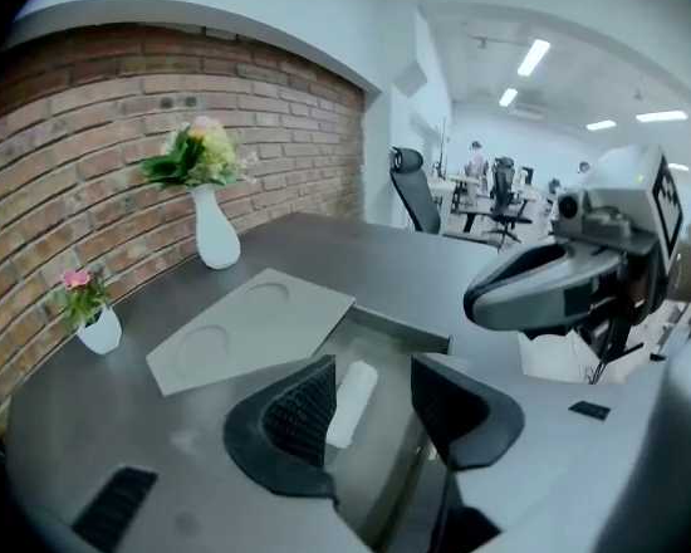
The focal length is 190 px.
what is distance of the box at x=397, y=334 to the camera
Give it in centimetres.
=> ~25 cm.
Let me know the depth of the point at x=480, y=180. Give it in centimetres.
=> ~310 cm.
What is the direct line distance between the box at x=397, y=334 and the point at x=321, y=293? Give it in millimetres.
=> ~125 mm.
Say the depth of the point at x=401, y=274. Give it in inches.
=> ~16 in.
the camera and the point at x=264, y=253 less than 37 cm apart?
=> No.
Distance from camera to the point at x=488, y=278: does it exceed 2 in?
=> Yes.
